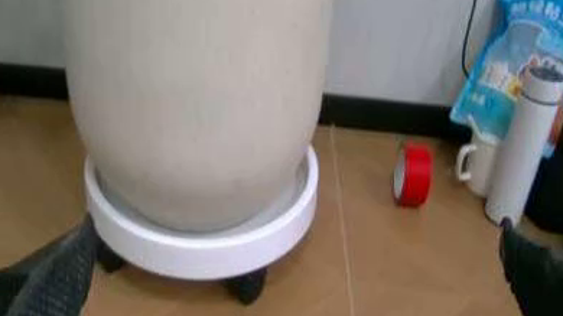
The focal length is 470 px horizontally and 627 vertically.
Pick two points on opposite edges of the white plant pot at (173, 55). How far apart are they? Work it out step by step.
Actual size: about 34.7 cm
Edges: (67, 55), (325, 55)
Size in pixels = 325 - 67 = 258 px
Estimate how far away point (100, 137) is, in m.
0.630
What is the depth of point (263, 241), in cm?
68.6
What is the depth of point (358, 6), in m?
1.044
